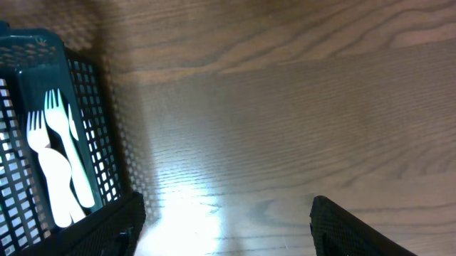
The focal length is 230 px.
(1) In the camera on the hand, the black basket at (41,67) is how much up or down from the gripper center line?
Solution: 2.1 cm up.
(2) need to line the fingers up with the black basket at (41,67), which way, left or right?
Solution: Left.
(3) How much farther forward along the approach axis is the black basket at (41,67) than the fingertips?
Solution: 21.5 cm.
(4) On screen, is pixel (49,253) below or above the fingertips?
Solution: Below.
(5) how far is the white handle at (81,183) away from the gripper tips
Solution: 28.1 cm.
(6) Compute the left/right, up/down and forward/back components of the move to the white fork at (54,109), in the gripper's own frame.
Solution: 21.3 cm to the left, 2.7 cm down and 19.2 cm forward.
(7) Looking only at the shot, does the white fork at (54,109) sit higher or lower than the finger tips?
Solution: Higher.
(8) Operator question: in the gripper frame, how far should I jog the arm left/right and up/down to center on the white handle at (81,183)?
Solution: 19.0 cm to the left and 12.1 cm down.
